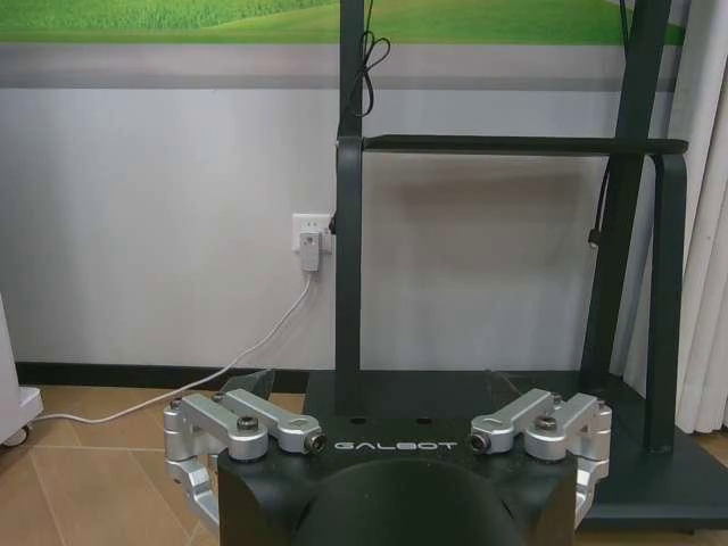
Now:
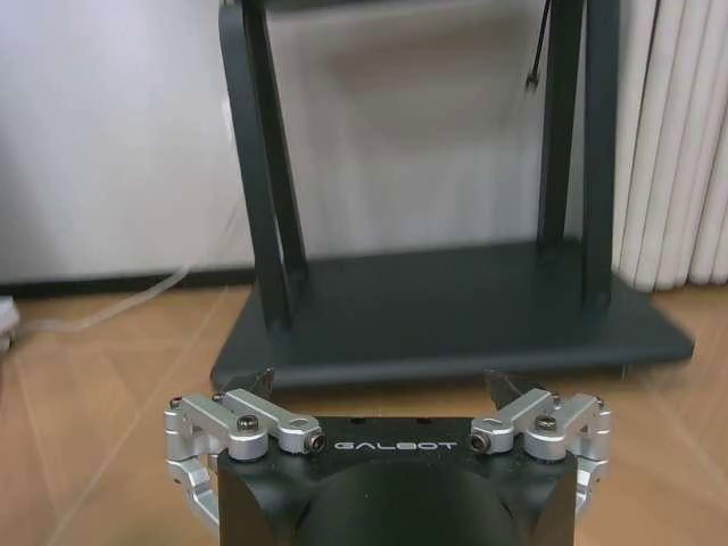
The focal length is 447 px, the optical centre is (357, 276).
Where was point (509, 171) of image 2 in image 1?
[554, 307]
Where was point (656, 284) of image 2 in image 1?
[697, 431]
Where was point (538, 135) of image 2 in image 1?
[583, 278]
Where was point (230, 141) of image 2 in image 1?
[298, 252]
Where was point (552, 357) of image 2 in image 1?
[637, 510]
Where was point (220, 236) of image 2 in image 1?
[267, 339]
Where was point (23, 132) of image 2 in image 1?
[93, 220]
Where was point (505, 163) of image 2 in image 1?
[552, 299]
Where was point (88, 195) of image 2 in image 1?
[141, 285]
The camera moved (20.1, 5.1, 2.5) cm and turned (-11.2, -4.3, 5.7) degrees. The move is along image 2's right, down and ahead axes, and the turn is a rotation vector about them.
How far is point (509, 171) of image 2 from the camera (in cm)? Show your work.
Match in image 1: (554, 307)
Lens distortion: small
Corrected for the turn = (554, 307) rotated by (11.2, 4.3, -5.7) degrees = (596, 196)
Shift in x = 596 - 509 = 87 px
Pixels from centre = 596 - 357 = 239 px
Depth = (focal length × move right - pixels from centre × move ahead) / shift = (447 × 20.1 - 239 × 2.5) / 87 = (8984.7 - 597.5) / 87 = 8387.2 / 87 = 96.4 cm
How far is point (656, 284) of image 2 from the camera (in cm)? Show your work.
Match in image 1: (697, 431)
Lens distortion: small
Corrected for the turn = (697, 431) rotated by (11.2, 4.3, -5.7) degrees = (747, 309)
Shift in x = 747 - 656 = 91 px
Pixels from centre = 747 - 357 = 390 px
Depth = (focal length × move right - pixels from centre × move ahead) / shift = (447 × 20.1 - 390 × 2.5) / 91 = (8984.7 - 975) / 91 = 8009.7 / 91 = 88.0 cm
